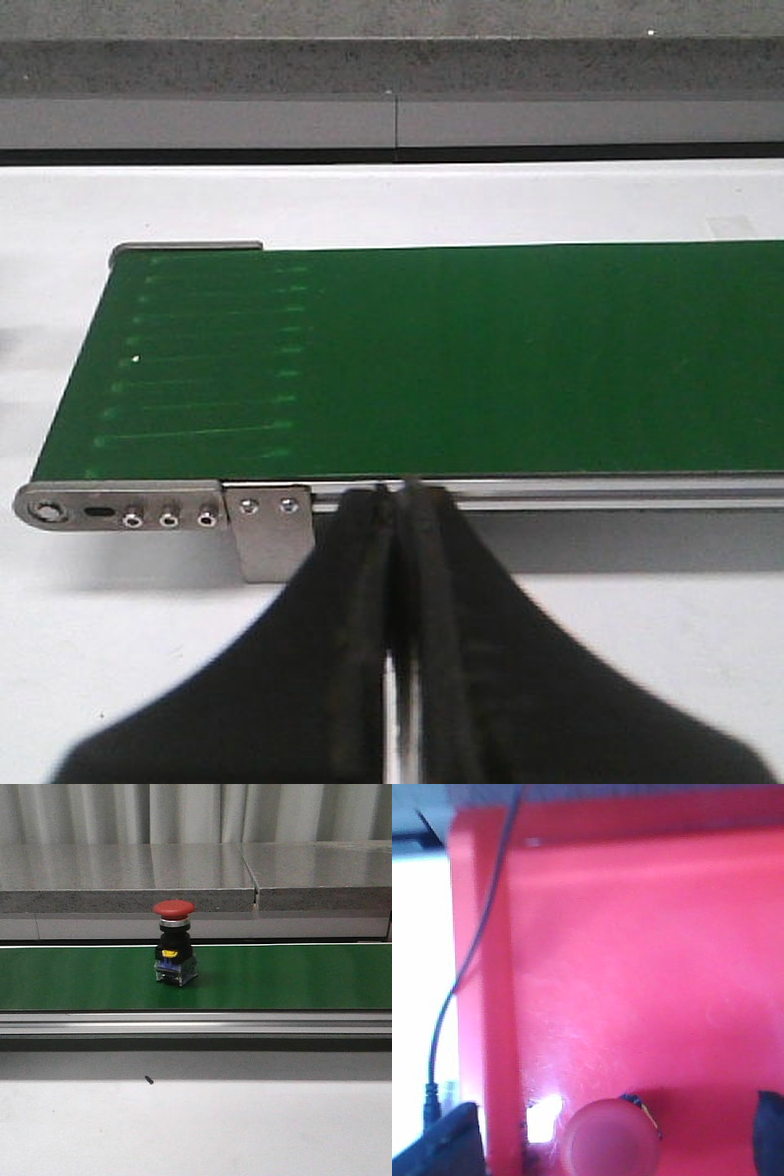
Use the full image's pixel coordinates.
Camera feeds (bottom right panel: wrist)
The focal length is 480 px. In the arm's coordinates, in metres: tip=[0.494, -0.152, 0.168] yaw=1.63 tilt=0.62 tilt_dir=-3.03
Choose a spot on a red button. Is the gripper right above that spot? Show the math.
Red button: pixel (610, 1148)
Spot straight below the gripper: (630, 1133)
Error right in the picture ≈ -0.008 m
Error up in the picture ≈ -0.006 m
Picture right, in the arm's axes = (cos(yaw), sin(yaw)) = (cos(1.63), sin(1.63)) = (-0.059, 0.998)
Picture up, in the arm's axes = (-sin(yaw), cos(yaw)) = (-0.998, -0.059)
Move = error right * picture right + error up * picture up = -0.008 * (-0.059, 0.998) + (-0.006) * (-0.998, -0.059) = (0.006, -0.008) m
Target = tip + move = (0.494, -0.152) + (0.006, -0.008) = (0.500, -0.160) m
Distance to move = sqrt(0.006^2 + (-0.008)^2) = 0.010 m
Lined up (within 0.02 m)? 0.010 < 0.02, so yes
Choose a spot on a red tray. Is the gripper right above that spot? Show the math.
Red tray: pixel (717, 974)
Spot straight below the gripper: (630, 1133)
Error right in the picture ≈ 0.050 m
Error up in the picture ≈ 0.085 m
Picture right, in the arm's axes = (cos(yaw), sin(yaw)) = (cos(1.63), sin(1.63)) = (-0.059, 0.998)
Picture up, in the arm's axes = (-sin(yaw), cos(yaw)) = (-0.998, -0.059)
Move = error right * picture right + error up * picture up = 0.050 * (-0.059, 0.998) + 0.085 * (-0.998, -0.059) = (-0.088, 0.045) m
Target = tip + move = (0.494, -0.152) + (-0.088, 0.045) = (0.406, -0.107) m
Distance to move = sqrt((-0.088)^2 + 0.045^2) = 0.099 m
Lined up (within 0.02 m)? 0.099 >= 0.02, so no
